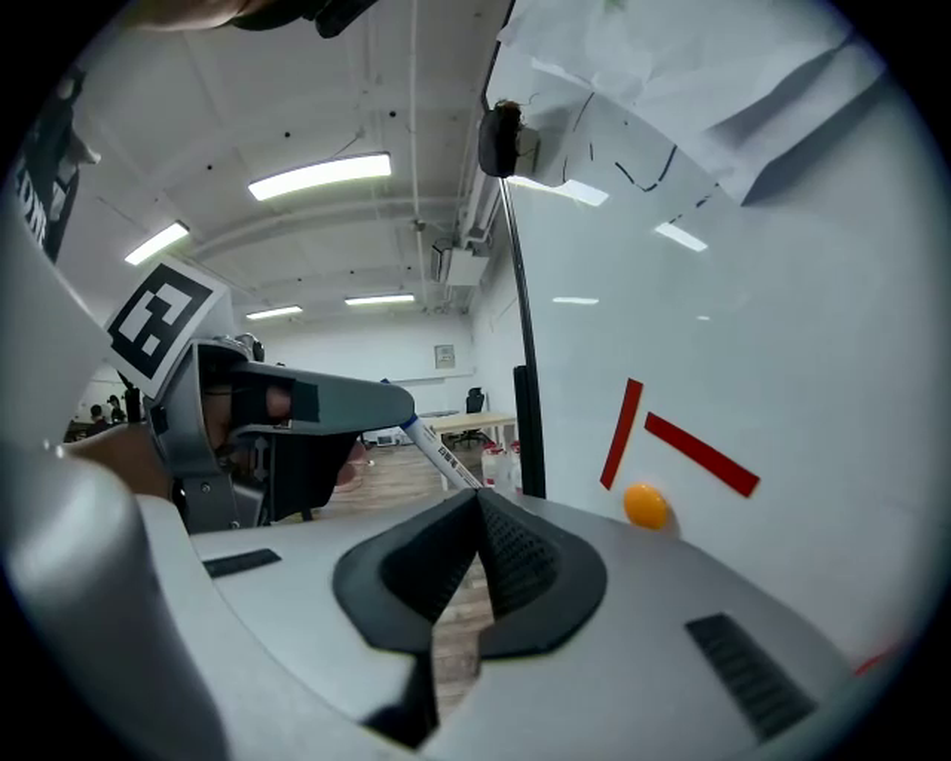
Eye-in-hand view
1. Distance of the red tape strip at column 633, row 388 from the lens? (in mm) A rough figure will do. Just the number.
114
